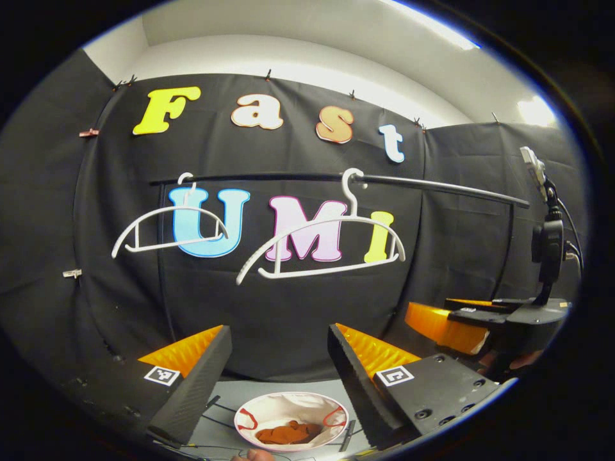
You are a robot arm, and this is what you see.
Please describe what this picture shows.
A fisheye view shows gripper jaws with orange inner surfaces in front of two white hangers on a rail, with colourful letters on a black curtain behind and a white container holding a reddish-brown item below.
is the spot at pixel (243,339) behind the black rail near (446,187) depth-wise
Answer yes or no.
yes
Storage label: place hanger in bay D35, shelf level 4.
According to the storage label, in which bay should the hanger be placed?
The hanger should be placed in bay D35.
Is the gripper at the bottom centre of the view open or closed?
It is open.
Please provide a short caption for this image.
Gripper facing two white hangers
